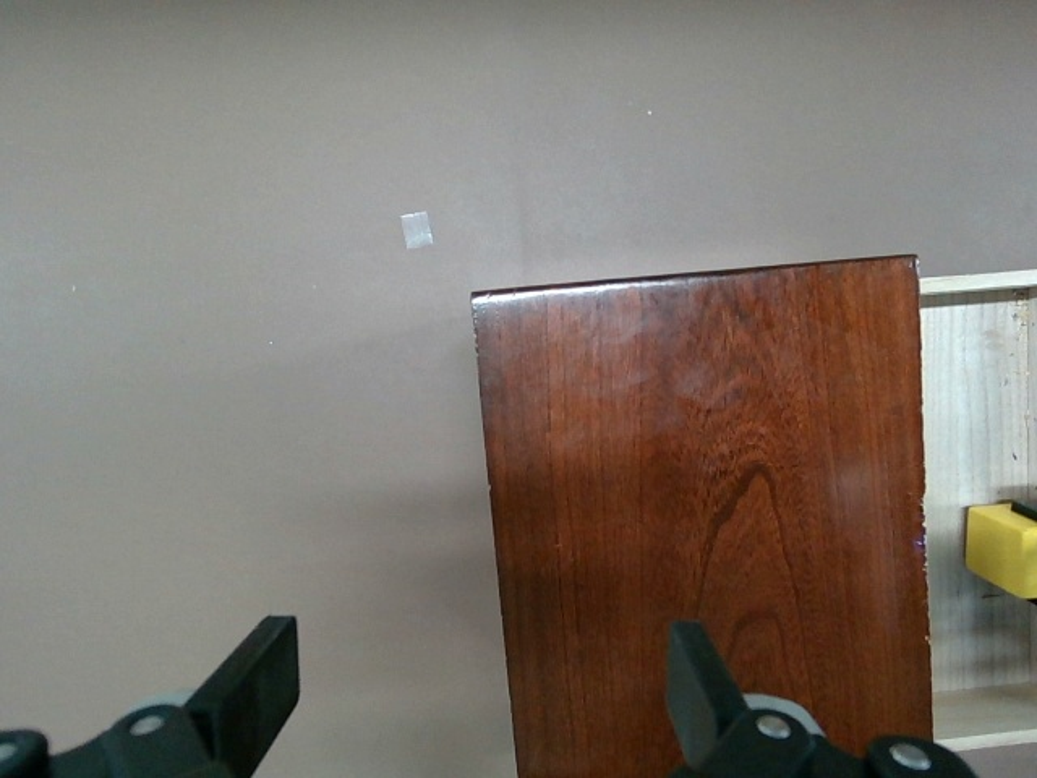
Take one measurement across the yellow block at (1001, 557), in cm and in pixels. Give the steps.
Real span ≈ 6.0 cm
Edges: (1001, 504), (1001, 587)
Apparent span = 587 - 504 = 83 px
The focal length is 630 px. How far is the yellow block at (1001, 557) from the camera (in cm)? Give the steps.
Distance from the camera = focal length × real span / apparent span = 630 × 6.0 / 83 = 45.5 cm
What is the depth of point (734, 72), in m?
0.55
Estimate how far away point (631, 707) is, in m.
0.38
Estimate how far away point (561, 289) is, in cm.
35.8
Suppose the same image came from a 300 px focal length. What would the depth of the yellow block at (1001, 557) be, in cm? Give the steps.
Distance from the camera = focal length × real span / apparent span = 300 × 6.0 / 83 = 21.7 cm
